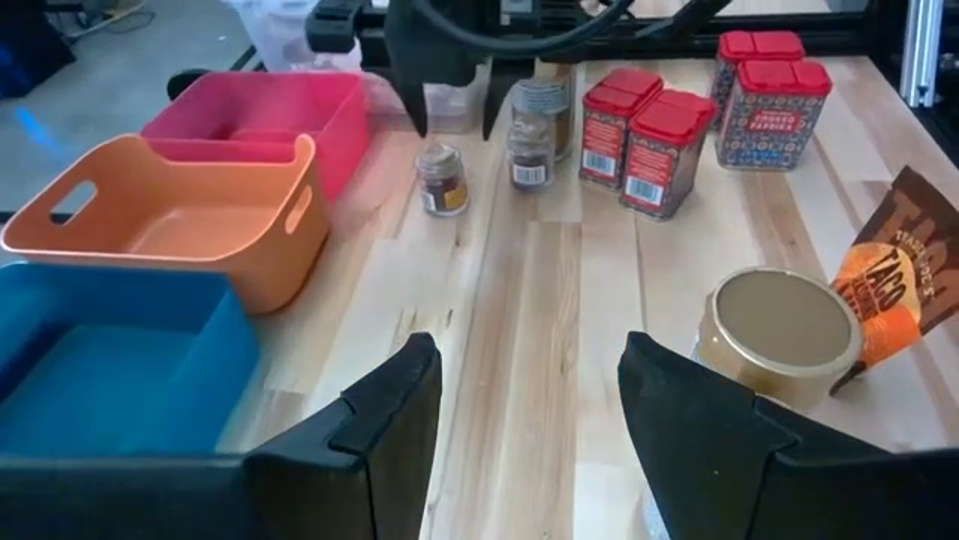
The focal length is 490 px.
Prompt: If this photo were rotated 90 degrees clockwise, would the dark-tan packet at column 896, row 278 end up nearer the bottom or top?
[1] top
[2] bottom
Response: 2

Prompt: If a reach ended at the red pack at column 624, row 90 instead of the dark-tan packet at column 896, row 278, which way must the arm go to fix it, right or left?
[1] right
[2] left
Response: 1

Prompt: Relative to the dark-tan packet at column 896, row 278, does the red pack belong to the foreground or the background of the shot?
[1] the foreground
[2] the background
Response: 2

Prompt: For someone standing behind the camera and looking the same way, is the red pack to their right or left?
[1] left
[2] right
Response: 2

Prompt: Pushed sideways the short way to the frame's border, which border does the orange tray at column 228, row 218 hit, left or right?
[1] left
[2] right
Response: 1

